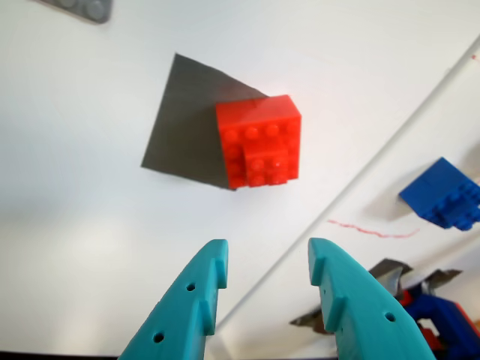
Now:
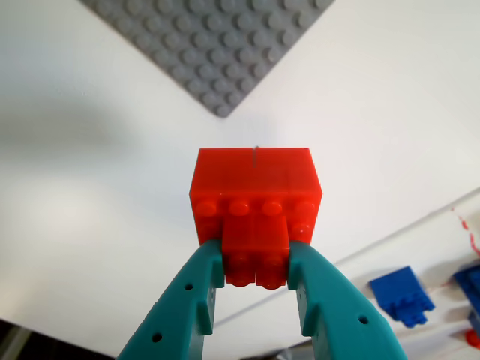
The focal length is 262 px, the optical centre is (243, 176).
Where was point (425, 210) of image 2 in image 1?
[439, 69]
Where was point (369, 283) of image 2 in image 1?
[399, 195]
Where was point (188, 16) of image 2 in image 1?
out of view
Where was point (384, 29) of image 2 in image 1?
out of view
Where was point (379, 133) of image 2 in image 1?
out of view
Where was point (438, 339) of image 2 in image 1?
out of view
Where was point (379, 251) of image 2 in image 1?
[397, 150]
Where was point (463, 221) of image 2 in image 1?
out of view
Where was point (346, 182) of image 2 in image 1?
[318, 63]
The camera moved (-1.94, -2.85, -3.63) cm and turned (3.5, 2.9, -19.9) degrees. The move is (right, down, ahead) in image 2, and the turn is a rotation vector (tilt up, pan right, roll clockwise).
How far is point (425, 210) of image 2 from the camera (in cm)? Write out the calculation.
Same point in image 1: (439, 69)
Lens distortion: small
Without the rotation = (439, 69) rotated by (-3.5, -2.9, 19.9) degrees = (437, 157)
Shift in y = 157 - 210 = -53 px
Pixels from centre = 157 - 176 = -19 px
Depth = (focal length * move down - pixels from centre * move ahead) / shift = (262 * (-2.85) - (-19) * (-3.63)) / (-53) = (-746.7 - 68.97) / (-53) = -815.67 / (-53) = 15.4 cm
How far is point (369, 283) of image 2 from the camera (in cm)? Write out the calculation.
Same point in image 1: (399, 195)
Lens distortion: small
Without the rotation = (399, 195) rotated by (-3.5, -2.9, 19.9) degrees = (365, 259)
Shift in y = 259 - 283 = -24 px
Pixels from centre = 259 - 176 = 83 px
Depth = (focal length * move down - pixels from centre * move ahead) / shift = (262 * (-2.85) - 83 * (-3.63)) / (-24) = (-746.7 - (-301.29)) / (-24) = -445.41 / (-24) = 18.6 cm
